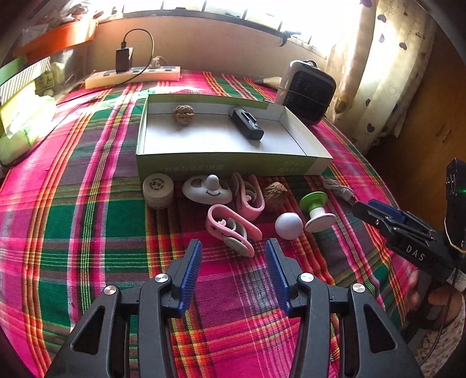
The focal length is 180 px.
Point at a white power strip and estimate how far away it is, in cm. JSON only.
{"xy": [167, 72], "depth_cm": 33.3}
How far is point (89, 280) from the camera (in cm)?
9.3
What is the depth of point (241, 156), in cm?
16.8
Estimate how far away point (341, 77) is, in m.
0.421
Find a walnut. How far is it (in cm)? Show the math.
Location: (275, 192)
Endpoints: (273, 182), (277, 209)
Size in the image = sqrt((277 - 273)^2 + (209 - 182)^2) = 27 px
Physical size ≈ 2.6 cm
Depth = focal length * physical size / size in the image = 180 * 2.6 / 27 = 17.3 cm
